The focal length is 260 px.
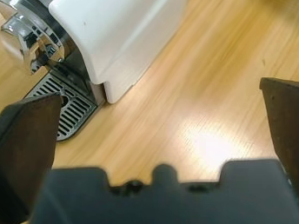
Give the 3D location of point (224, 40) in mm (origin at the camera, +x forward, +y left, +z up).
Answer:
(436, -128, 122)

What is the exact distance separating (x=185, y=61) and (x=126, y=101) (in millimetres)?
119

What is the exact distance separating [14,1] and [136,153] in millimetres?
238

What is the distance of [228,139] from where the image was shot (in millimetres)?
386

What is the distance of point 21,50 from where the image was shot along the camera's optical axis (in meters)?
0.209

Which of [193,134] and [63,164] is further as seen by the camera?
[193,134]

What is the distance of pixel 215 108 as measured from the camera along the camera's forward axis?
1.305 ft

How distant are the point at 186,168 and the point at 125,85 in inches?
5.76

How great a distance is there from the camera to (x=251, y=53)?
434mm

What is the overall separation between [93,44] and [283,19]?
397 mm

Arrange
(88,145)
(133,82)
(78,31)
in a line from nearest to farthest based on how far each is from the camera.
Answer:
1. (78,31)
2. (88,145)
3. (133,82)

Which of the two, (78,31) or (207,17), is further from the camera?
(207,17)

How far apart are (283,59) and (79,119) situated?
35.1 centimetres

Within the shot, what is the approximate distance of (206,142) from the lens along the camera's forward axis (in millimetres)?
381

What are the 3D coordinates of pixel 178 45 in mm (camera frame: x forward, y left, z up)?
(424, -48, 110)

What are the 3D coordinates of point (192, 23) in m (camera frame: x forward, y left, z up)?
(0.439, -0.074, 0.151)

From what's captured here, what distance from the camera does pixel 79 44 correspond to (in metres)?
0.201

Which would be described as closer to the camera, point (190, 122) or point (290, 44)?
point (190, 122)

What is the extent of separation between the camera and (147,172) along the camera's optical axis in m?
0.360

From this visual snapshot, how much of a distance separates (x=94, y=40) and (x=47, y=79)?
0.177 meters

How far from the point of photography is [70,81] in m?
0.337

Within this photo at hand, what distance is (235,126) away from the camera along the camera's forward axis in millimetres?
393

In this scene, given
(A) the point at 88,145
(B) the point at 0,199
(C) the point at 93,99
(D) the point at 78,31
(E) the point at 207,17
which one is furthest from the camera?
(E) the point at 207,17
